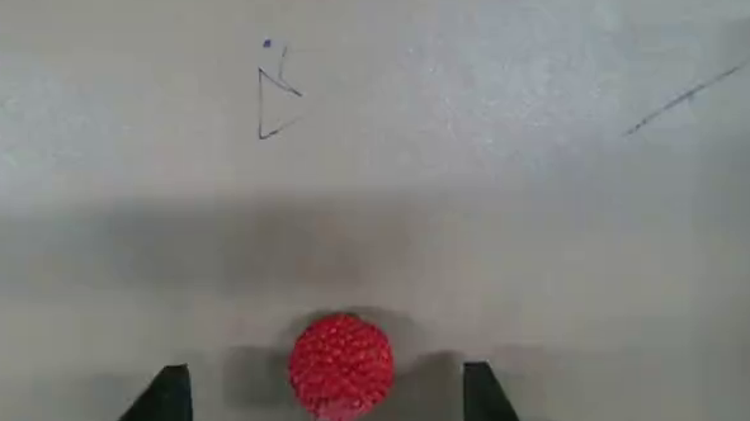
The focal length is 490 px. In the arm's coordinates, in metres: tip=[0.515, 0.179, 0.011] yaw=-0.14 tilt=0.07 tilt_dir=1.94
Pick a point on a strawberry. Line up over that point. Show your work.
Strawberry: pixel (342, 367)
Going straight down, the gripper lands at: (331, 369)
Offset right in the image ≈ 0.004 m
Offset up in the image ≈ 0.007 m
Image right, in the arm's axes = (cos(yaw), sin(yaw)) = (cos(-0.14), sin(-0.14)) = (0.990, -0.140)
Image up, in the arm's axes = (-sin(yaw), cos(yaw)) = (0.140, 0.990)
Move = offset right × image right + offset up × image up = 0.004 × (0.990, -0.140) + 0.007 × (0.140, 0.990) = (0.005, 0.006) m
New position = tip + move = (0.515, 0.179) + (0.005, 0.006) = (0.520, 0.185) m
Length of the move = √(0.005² + 0.006²) = 0.008 m
Lined up to begin with (within 0.02 m)? 0.008 < 0.02, so yes
